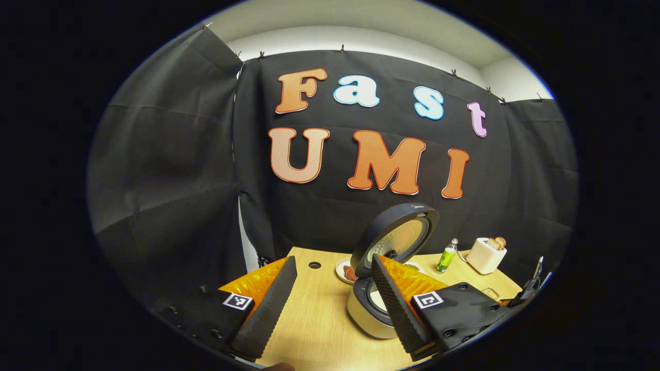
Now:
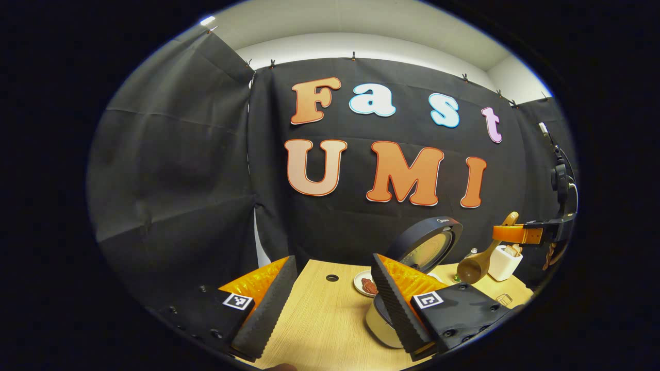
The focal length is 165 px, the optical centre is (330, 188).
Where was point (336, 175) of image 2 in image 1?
[318, 163]
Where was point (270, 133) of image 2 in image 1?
[255, 121]
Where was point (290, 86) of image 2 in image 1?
[277, 77]
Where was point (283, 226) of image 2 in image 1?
[266, 214]
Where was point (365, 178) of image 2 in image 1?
[346, 166]
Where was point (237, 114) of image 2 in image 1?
[224, 104]
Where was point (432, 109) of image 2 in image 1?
[416, 101]
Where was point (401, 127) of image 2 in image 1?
[384, 117]
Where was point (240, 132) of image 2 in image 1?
[225, 121]
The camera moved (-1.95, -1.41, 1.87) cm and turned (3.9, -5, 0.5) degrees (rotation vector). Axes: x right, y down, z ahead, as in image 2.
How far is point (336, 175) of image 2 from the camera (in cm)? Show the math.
In image 1: (318, 163)
Lens distortion: small
With the camera's turn undone = (318, 163) rotated by (-3.9, 5, -0.5) degrees = (332, 174)
Parallax in x = 332 − 336 = -4 px, too small to triangulate
Depth by eye ≈ 78.3 cm
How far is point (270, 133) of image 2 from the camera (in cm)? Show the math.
In image 1: (255, 121)
Lens distortion: too large to triangulate
Depth by eye ≈ 85.7 cm
